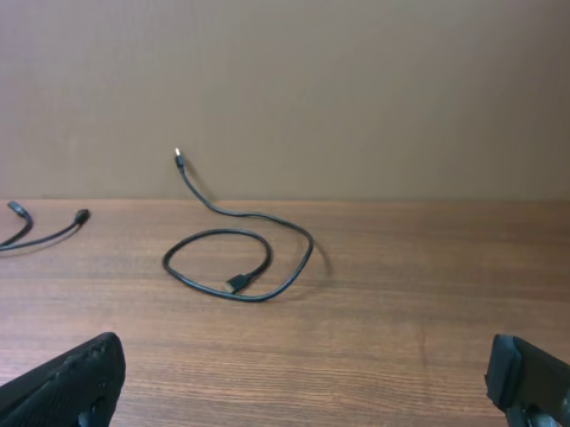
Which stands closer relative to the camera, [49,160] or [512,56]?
[512,56]

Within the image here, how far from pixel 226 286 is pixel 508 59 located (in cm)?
47.8

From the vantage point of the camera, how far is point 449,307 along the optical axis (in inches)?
14.73

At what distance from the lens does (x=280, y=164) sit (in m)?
0.621

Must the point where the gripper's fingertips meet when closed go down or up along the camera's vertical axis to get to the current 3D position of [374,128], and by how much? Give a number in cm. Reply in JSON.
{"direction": "up", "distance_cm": 16.3}

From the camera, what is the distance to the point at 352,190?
62.3cm

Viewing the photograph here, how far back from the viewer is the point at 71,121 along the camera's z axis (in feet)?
2.107

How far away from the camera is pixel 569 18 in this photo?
47.2 centimetres

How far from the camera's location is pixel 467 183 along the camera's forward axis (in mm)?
589

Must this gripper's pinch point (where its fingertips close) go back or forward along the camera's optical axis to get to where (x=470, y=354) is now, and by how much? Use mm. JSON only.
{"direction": "forward", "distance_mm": 225}

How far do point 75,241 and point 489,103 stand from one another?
0.619 metres

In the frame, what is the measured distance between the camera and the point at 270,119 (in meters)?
0.592

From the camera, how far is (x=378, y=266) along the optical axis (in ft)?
1.476

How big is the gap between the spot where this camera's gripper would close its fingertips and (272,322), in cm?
29.2

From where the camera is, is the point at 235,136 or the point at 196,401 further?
the point at 235,136

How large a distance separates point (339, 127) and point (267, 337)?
0.346m

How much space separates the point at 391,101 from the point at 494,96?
14.6 centimetres

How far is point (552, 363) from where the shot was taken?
0.071m

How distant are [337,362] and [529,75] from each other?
0.471m

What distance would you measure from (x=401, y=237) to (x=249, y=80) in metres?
0.316

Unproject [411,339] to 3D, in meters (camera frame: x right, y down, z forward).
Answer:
(0.115, 0.115, 0.341)

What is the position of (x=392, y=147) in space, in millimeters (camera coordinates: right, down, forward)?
(166, -101, 582)

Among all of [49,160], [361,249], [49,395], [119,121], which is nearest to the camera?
[49,395]

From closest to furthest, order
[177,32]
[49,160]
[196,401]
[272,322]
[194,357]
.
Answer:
[196,401], [194,357], [272,322], [177,32], [49,160]

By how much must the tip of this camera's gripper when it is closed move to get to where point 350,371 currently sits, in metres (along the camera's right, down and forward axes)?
(0.048, 0.096, 0.220)

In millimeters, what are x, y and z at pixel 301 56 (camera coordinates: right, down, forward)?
(24, -224, 545)

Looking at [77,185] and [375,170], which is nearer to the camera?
[375,170]
